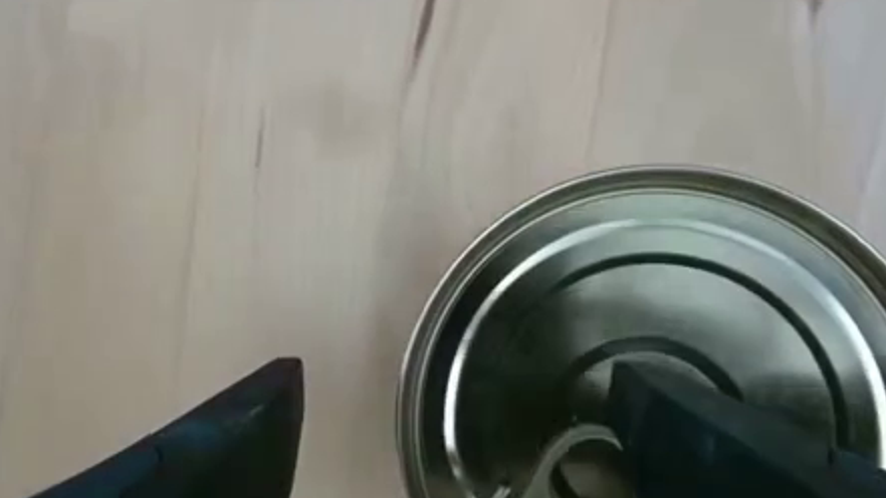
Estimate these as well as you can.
Is the gripper's aim off the can by no more than 2 centimetres? Nope.
How far is the can in front of your fingers, counting only the gripper's forward direction? In cm, please. Approximately 1.3 centimetres.
